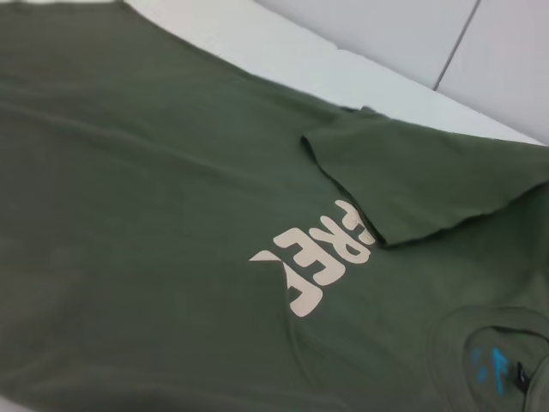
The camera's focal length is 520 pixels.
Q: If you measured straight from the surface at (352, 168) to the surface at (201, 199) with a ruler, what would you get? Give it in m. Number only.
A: 0.179
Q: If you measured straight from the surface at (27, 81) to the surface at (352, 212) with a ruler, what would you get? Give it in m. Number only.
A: 0.322
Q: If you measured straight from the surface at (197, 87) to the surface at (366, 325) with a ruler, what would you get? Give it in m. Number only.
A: 0.363
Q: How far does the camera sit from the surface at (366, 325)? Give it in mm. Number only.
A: 341
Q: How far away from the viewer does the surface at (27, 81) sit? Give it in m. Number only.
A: 0.488
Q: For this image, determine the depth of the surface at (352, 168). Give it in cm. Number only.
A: 51.9
